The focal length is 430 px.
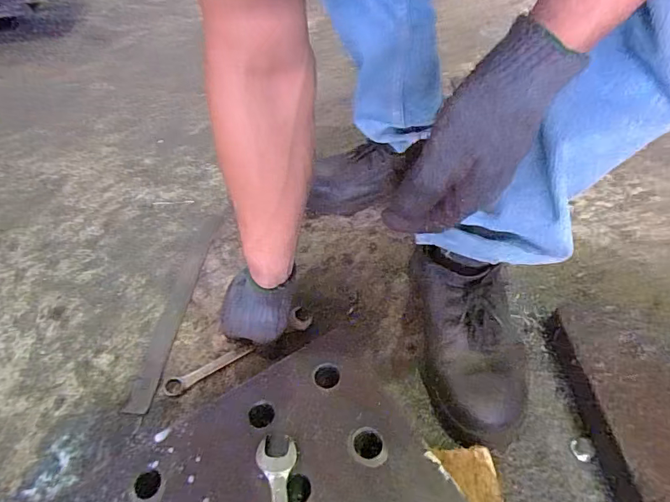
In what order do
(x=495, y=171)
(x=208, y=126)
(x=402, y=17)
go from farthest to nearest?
(x=208, y=126), (x=402, y=17), (x=495, y=171)

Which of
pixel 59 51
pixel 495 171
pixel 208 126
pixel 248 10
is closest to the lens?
pixel 248 10

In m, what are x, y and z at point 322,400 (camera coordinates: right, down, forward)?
(-0.013, 0.147, 0.427)

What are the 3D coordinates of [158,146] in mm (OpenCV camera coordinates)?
(-347, -205, 826)

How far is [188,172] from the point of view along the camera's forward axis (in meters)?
0.770

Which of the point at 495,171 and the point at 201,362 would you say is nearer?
the point at 495,171

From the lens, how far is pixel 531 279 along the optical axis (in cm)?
61.3

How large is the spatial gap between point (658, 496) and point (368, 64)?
52.0 cm

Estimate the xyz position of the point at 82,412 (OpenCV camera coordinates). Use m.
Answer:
(-0.305, 0.195, 0.503)

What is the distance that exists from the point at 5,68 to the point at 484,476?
126.9 centimetres

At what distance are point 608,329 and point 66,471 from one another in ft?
2.062

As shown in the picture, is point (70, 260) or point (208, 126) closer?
point (70, 260)

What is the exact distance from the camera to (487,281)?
500 millimetres

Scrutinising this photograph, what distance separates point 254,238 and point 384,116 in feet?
0.941

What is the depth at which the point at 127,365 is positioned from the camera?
542 millimetres

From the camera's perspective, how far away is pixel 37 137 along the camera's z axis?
31.73 inches

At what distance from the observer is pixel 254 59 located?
11.34 inches

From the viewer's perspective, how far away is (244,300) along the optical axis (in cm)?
48.0

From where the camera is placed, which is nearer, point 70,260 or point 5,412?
point 5,412

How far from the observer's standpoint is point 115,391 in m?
0.519

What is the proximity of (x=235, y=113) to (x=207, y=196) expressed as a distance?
0.450 meters

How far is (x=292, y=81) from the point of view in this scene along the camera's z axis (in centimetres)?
31.3

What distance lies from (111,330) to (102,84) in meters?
0.649
